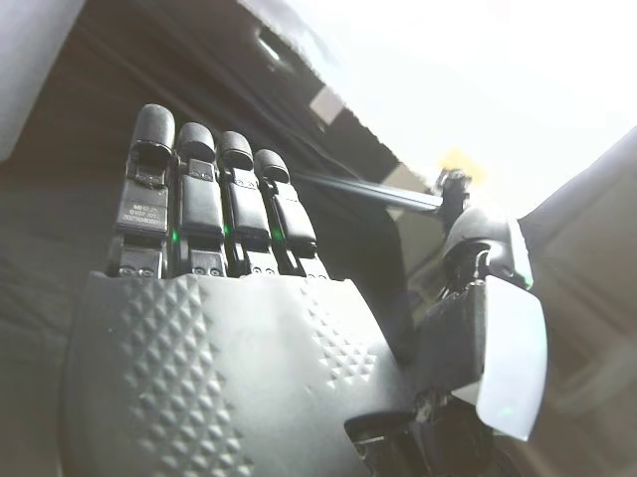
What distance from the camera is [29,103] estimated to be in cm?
39.5

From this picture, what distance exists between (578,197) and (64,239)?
2.33m

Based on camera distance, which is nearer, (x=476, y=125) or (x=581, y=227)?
(x=476, y=125)

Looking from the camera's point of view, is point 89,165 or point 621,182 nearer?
point 89,165

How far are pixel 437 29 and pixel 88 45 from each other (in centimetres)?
58.4

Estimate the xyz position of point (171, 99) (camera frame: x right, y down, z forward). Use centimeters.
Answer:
(-30.6, -31.6, 63.7)

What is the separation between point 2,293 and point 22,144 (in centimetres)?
22.7

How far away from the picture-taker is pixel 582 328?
172.0 cm

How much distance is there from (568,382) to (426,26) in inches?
75.84

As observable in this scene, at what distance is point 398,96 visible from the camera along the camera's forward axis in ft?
1.87

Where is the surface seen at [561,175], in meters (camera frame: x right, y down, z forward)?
(0.501, -0.186, 0.700)

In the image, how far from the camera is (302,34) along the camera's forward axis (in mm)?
508

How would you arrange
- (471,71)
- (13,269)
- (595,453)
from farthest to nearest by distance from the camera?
(595,453) > (471,71) > (13,269)

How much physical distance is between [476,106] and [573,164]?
11.05 inches

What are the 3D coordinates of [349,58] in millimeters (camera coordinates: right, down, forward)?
(34, -332, 533)

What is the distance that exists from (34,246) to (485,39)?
28.61 inches

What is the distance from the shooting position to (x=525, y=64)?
21.63 inches

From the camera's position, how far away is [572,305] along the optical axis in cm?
177.2

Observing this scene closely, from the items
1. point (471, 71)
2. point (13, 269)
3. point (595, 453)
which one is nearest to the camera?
point (13, 269)

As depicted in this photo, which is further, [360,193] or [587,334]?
[587,334]

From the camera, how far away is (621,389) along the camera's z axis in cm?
156.5

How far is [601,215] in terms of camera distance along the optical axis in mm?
1774

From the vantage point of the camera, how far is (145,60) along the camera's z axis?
0.59 metres
